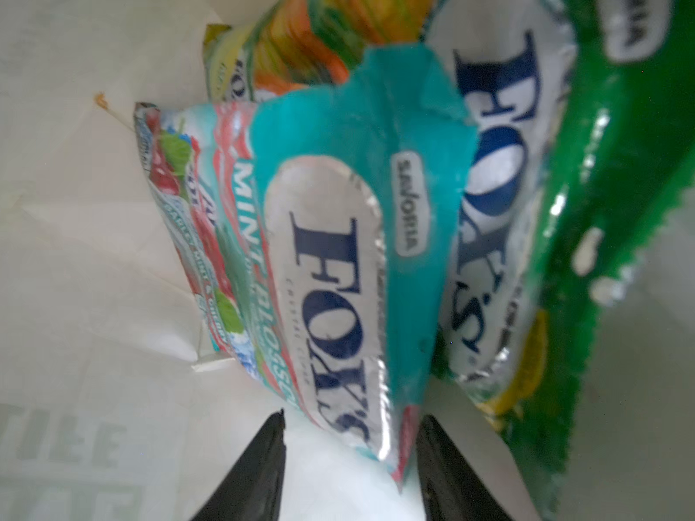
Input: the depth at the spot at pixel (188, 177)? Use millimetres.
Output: The range from the camera to the spot at pixel (188, 177) is 96 mm.
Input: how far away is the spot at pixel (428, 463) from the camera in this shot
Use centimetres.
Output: The spot at pixel (428, 463) appears at a camera distance of 7.6 cm.
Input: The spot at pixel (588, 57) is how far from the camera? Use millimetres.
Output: The spot at pixel (588, 57) sits 55 mm from the camera.
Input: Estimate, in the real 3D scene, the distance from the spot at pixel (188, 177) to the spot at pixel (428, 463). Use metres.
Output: Between the spot at pixel (188, 177) and the spot at pixel (428, 463), the distance is 0.106 m.
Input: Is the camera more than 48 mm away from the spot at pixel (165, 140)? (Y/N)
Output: Y.
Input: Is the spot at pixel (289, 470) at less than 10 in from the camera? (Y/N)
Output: Y.
